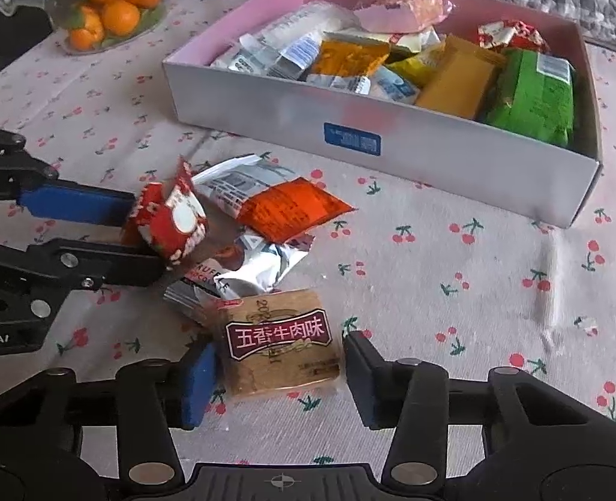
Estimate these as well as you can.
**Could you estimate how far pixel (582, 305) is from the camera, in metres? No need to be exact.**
0.18 metres.

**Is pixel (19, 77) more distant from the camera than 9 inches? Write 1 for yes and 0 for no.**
1

